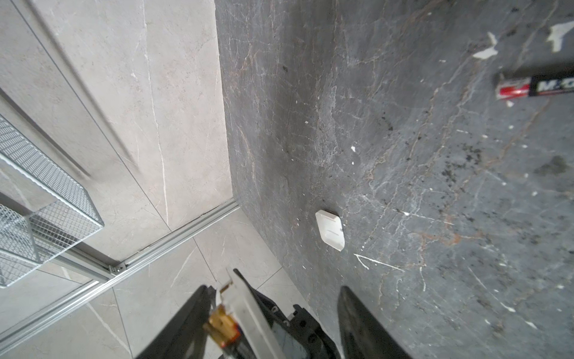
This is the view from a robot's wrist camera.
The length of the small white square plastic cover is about 61 mm.
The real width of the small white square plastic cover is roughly 37 mm.
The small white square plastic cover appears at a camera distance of 289 mm.
